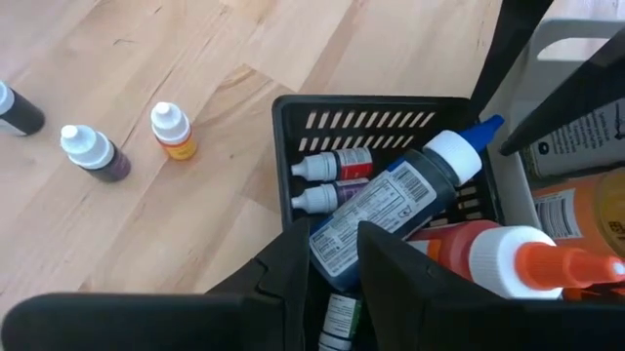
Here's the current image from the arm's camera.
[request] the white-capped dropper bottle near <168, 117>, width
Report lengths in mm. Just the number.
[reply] 17
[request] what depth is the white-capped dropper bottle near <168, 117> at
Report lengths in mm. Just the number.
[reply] 147
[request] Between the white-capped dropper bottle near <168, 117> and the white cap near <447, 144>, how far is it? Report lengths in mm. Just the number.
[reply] 133
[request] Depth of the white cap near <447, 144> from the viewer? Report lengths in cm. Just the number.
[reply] 15.1
